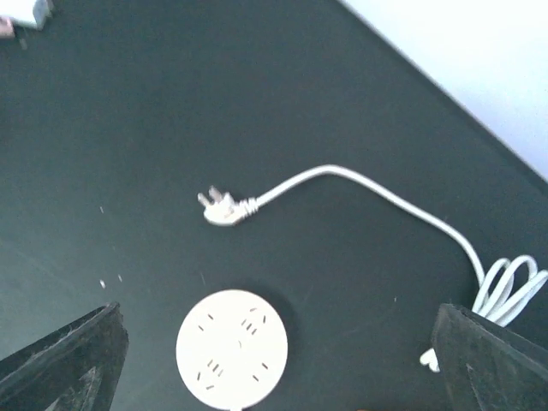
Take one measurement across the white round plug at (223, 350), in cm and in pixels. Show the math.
Physical size ≈ 10.0 cm
Edges: (176, 350), (287, 350)
Size in pixels = 287 - 176 = 111 px
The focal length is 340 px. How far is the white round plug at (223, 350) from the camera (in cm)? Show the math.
Depth = focal length * physical size / size in pixels = 340 * 10.0 / 111 = 30.6 cm
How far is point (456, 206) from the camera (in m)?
0.408
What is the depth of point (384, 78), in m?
0.464
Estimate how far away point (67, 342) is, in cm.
7.1
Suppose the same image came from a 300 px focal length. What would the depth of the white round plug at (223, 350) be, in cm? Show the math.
Depth = focal length * physical size / size in pixels = 300 * 10.0 / 111 = 27.0 cm
